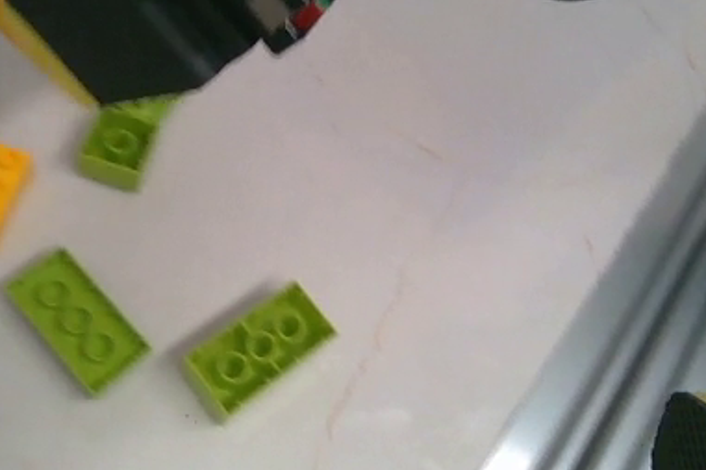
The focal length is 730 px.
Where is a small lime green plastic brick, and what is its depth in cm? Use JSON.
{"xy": [56, 296], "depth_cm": 32.2}
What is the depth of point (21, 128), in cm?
37.1
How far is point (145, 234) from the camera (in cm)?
35.8
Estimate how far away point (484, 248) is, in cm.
39.9
